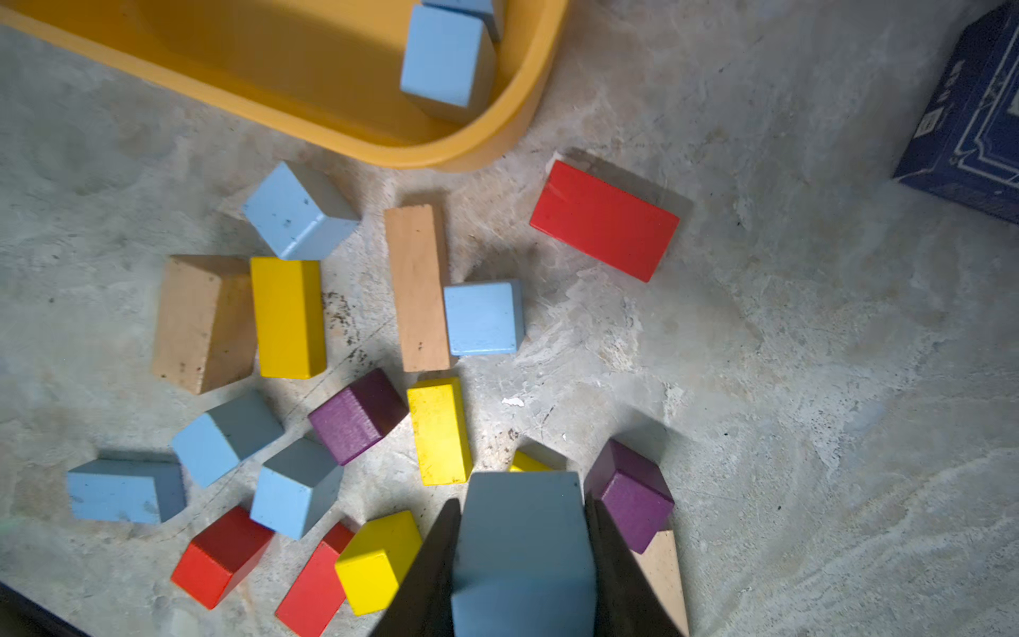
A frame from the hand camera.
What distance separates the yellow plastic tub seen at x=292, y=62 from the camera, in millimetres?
175
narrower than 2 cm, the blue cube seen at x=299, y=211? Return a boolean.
False
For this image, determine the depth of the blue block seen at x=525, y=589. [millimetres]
73
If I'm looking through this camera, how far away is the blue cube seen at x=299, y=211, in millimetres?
158
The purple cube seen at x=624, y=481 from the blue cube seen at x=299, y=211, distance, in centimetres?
18.2
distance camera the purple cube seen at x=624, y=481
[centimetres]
15.8
